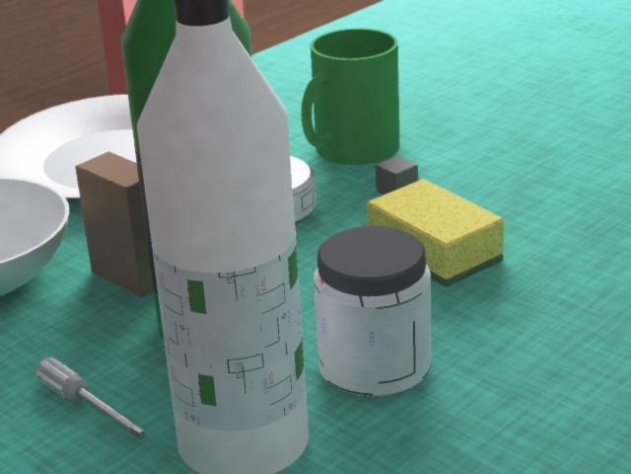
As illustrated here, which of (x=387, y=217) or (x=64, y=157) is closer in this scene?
(x=387, y=217)

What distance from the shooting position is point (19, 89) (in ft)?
10.57

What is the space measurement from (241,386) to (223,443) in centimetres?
4.6

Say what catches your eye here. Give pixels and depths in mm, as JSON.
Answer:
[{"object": "screwdriver", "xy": [79, 391], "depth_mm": 901}, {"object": "box", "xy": [114, 221], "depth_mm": 1011}]

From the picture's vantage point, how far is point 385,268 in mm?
859

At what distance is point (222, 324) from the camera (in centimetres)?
77.0

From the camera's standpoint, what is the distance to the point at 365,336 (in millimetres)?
867

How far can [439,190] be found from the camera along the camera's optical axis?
3.544 ft

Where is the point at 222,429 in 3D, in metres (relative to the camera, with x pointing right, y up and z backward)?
(-0.058, -0.120, -0.808)

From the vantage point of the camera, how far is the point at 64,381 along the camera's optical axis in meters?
0.91

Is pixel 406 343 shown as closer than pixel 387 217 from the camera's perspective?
Yes

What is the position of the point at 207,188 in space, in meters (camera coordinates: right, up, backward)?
(-0.061, 0.027, -0.725)

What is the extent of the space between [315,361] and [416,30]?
0.69m

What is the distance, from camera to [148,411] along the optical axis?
89.7 centimetres

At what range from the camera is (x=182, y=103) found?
71.6cm

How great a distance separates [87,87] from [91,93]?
0.04 m

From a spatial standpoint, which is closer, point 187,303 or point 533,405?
point 187,303

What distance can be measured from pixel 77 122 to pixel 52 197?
0.24 metres
